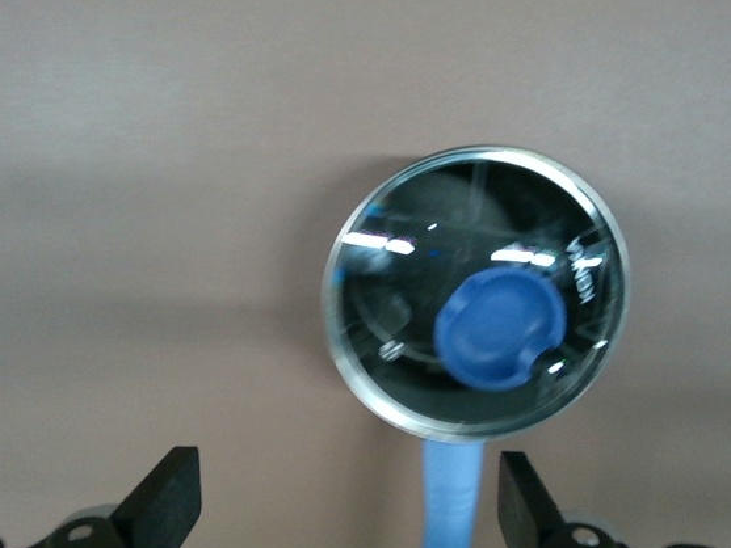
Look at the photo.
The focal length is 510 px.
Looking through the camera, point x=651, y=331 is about 373 mm away.
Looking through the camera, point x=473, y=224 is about 332 mm away.
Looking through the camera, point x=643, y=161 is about 348 mm away.
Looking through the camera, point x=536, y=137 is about 345 mm away.
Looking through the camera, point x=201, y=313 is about 376 mm away.
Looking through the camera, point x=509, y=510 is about 134 mm away.
